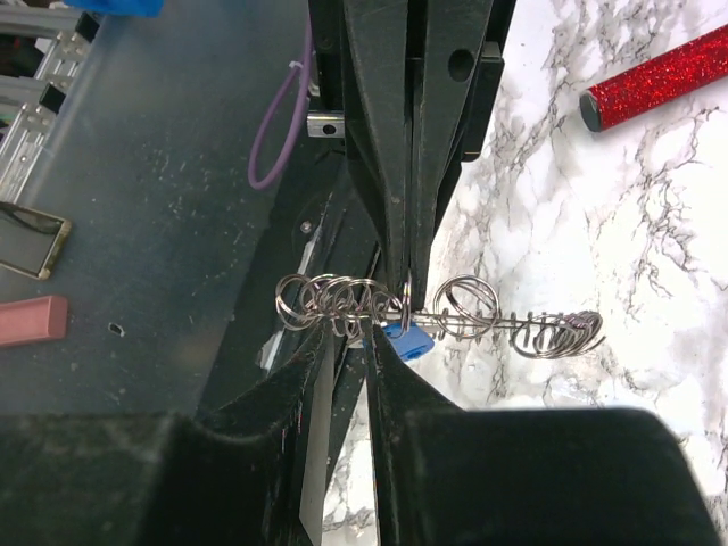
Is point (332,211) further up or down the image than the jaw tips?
Point (332,211) is further up in the image.
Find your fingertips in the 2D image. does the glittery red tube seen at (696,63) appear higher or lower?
The glittery red tube seen at (696,63) is higher in the 2D image.
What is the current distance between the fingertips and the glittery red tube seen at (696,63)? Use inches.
Around 15 inches, I'd say.
